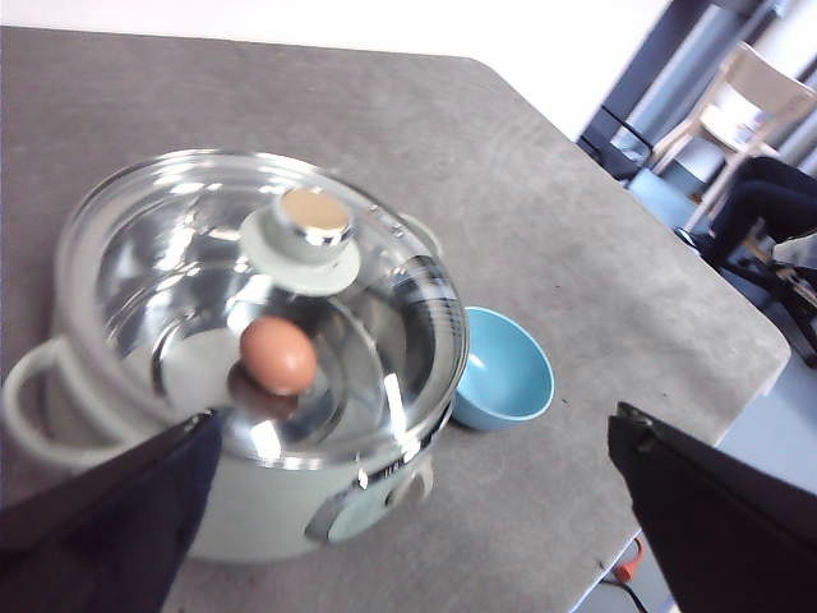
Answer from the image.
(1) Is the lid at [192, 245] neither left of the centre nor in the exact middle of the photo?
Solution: no
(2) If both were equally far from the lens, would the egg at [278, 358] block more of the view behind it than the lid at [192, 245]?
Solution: no
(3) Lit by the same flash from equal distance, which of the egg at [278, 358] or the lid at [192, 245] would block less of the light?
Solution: the egg
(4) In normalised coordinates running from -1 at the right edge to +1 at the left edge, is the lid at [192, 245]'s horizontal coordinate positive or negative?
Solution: positive
